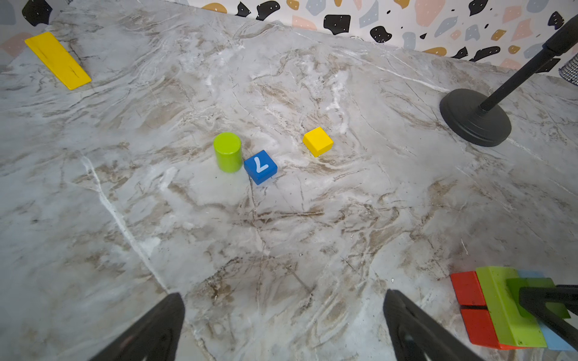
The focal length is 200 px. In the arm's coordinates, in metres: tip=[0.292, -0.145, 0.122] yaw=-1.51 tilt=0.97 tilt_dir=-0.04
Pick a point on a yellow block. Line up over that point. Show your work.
Yellow block: at (45, 45)
Spot straight below the gripper: (266, 308)
Gap right in the image: about -0.286 m
Gap up in the image: about 0.273 m
Image right, in the arm's axes = (cos(yaw), sin(yaw)) = (cos(-1.51), sin(-1.51)) = (0.061, -0.998)
Image up, in the arm's axes = (-sin(yaw), cos(yaw)) = (0.998, 0.061)
Move = gap right * image right + gap up * image up = -0.286 * (0.061, -0.998) + 0.273 * (0.998, 0.061) = (0.255, 0.302) m
Goal = tip + move = (0.292, -0.145) + (0.255, 0.302) = (0.547, 0.157) m
Distance to move = sqrt(0.255^2 + 0.302^2) = 0.395 m
Lined up before the move (within 0.02 m)? 0.395 >= 0.02, so no
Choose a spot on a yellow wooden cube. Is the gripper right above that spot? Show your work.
Yellow wooden cube: at (318, 142)
Spot straight below the gripper: (266, 308)
Gap right in the image: about 0.061 m
Gap up in the image: about 0.182 m
Image right, in the arm's axes = (cos(yaw), sin(yaw)) = (cos(-1.51), sin(-1.51)) = (0.061, -0.998)
Image up, in the arm's axes = (-sin(yaw), cos(yaw)) = (0.998, 0.061)
Move = gap right * image right + gap up * image up = 0.061 * (0.061, -0.998) + 0.182 * (0.998, 0.061) = (0.185, -0.050) m
Goal = tip + move = (0.292, -0.145) + (0.185, -0.050) = (0.477, -0.195) m
Distance to move = sqrt(0.185^2 + (-0.050)^2) = 0.192 m
Lined up (within 0.02 m)? 0.192 >= 0.02, so no
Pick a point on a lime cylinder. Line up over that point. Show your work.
Lime cylinder: at (227, 142)
Spot straight below the gripper: (266, 308)
Gap right in the image: about -0.051 m
Gap up in the image: about 0.151 m
Image right, in the arm's axes = (cos(yaw), sin(yaw)) = (cos(-1.51), sin(-1.51)) = (0.061, -0.998)
Image up, in the arm's axes = (-sin(yaw), cos(yaw)) = (0.998, 0.061)
Move = gap right * image right + gap up * image up = -0.051 * (0.061, -0.998) + 0.151 * (0.998, 0.061) = (0.148, 0.060) m
Goal = tip + move = (0.292, -0.145) + (0.148, 0.060) = (0.440, -0.085) m
Distance to move = sqrt(0.148^2 + 0.060^2) = 0.160 m
Lined up before the move (within 0.02 m)? 0.160 >= 0.02, so no
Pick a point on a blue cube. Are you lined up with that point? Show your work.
Blue cube: at (259, 164)
Spot straight below the gripper: (266, 308)
Gap right in the image: about -0.013 m
Gap up in the image: about 0.141 m
Image right, in the arm's axes = (cos(yaw), sin(yaw)) = (cos(-1.51), sin(-1.51)) = (0.061, -0.998)
Image up, in the arm's axes = (-sin(yaw), cos(yaw)) = (0.998, 0.061)
Move = gap right * image right + gap up * image up = -0.013 * (0.061, -0.998) + 0.141 * (0.998, 0.061) = (0.140, 0.022) m
Goal = tip + move = (0.292, -0.145) + (0.140, 0.022) = (0.432, -0.123) m
Distance to move = sqrt(0.140^2 + 0.022^2) = 0.142 m
Lined up (within 0.02 m)? 0.142 >= 0.02, so no
